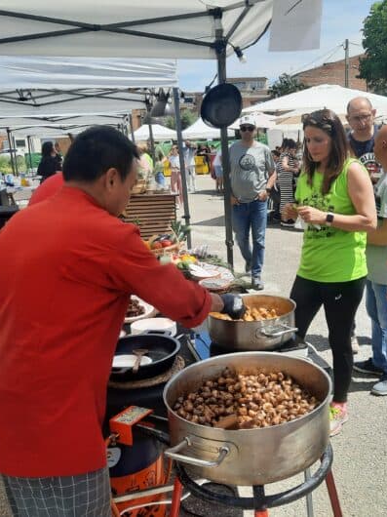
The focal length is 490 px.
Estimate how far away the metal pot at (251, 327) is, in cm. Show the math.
Endpoints: (206, 321), (294, 320)
Actual size ≈ 37.4 cm
Size in pixels = √((294 - 206)² + (321 - 320)²) = 88 px
Depth = focal length × actual size / size in pixels = 490 × 37.4 / 88 = 208.2 cm
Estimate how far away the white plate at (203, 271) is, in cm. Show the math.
Endpoints: (188, 266), (216, 276)
Actual size ≈ 18.5 cm
Size in pixels = √((216 - 188)² + (276 - 266)²) = 30 px
Depth = focal length × actual size / size in pixels = 490 × 18.5 / 30 = 302.2 cm
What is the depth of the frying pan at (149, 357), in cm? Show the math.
Endpoints: (113, 357), (178, 354)
Actual size ≈ 28.4 cm
Size in pixels = √((178 - 113)² + (357 - 354)²) = 65 px
Depth = focal length × actual size / size in pixels = 490 × 28.4 / 65 = 214.1 cm
